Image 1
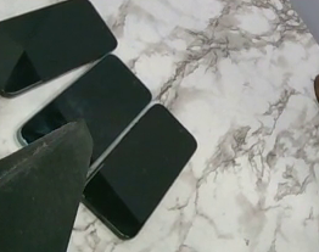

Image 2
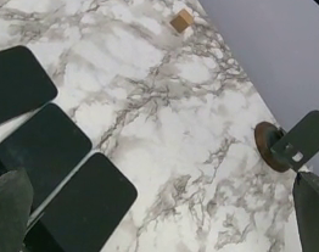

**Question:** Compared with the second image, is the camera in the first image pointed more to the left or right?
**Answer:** Left.

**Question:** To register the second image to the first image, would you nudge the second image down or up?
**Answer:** Up.

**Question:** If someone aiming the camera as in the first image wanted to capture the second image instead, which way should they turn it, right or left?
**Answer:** Right.

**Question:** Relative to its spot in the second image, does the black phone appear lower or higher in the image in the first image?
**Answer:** Higher.

